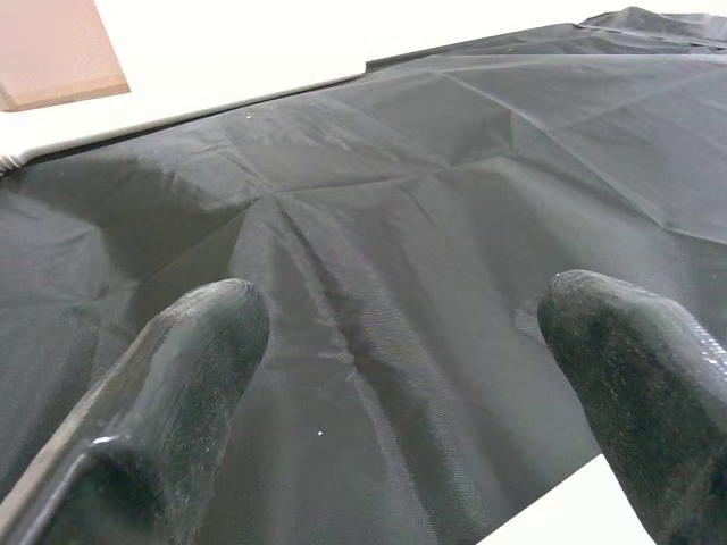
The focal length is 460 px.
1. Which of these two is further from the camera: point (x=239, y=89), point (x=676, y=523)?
point (x=239, y=89)
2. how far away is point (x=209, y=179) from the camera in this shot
29.9 centimeters
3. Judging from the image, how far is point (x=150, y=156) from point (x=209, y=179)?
6.6 centimeters
